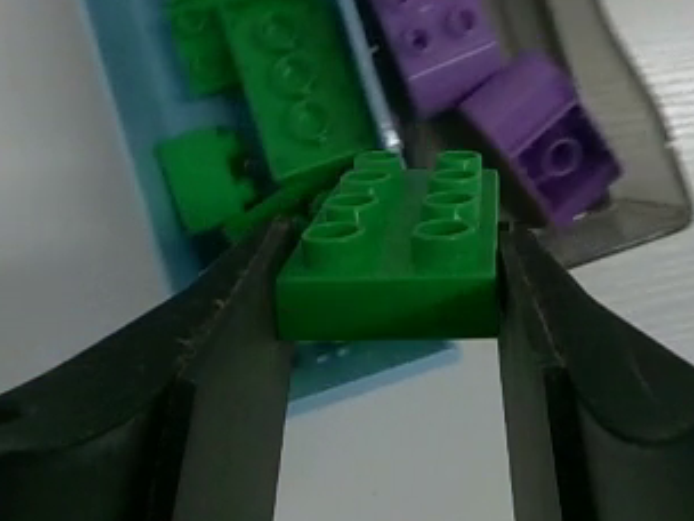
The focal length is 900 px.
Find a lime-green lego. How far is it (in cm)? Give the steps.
Location: (393, 261)
Edges: (297, 245), (496, 245)
Span in pixels = 496 − 297 = 199 px
True span ≈ 2.9 cm
Distance from the camera = focal length × true span ÷ span in pixels = 900 × 2.9 ÷ 199 = 13.1 cm
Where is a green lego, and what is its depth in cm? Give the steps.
Location: (202, 163)
Edges: (193, 130), (225, 220)
Span in pixels = √((225 − 193)² + (220 − 130)²) = 96 px
True span ≈ 3.1 cm
Distance from the camera = focal length × true span ÷ span in pixels = 900 × 3.1 ÷ 96 = 29.1 cm
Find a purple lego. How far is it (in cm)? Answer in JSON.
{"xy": [439, 33], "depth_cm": 29.0}
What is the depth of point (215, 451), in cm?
9.0
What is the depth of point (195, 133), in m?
0.286
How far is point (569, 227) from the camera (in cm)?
30.5
